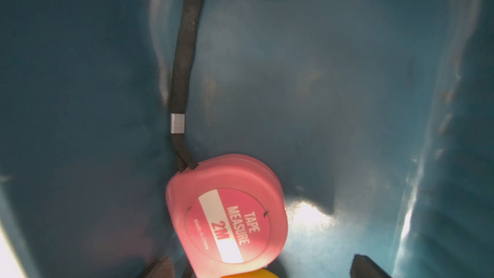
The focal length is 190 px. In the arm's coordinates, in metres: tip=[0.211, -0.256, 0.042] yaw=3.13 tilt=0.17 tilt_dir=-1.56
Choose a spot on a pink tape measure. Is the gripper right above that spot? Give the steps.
Pink tape measure: pixel (226, 217)
Spot straight below the gripper: (248, 238)
Error right in the image ≈ -0.011 m
Error up in the image ≈ 0.011 m
Image right, in the arm's axes = (cos(yaw), sin(yaw)) = (cos(3.13), sin(3.13)) = (-1.000, 0.012)
Image up, in the arm's axes = (-sin(yaw), cos(yaw)) = (-0.012, -1.000)
Move = error right * image right + error up * image up = -0.011 * (-1.000, 0.012) + 0.011 * (-0.012, -1.000) = (0.011, -0.011) m
Goal = tip + move = (0.211, -0.256) + (0.011, -0.011) = (0.222, -0.267) m
Length of the move = sqrt(0.011^2 + (-0.011)^2) = 0.016 m
Lined up (within 0.02 m)? 0.016 < 0.02, so yes
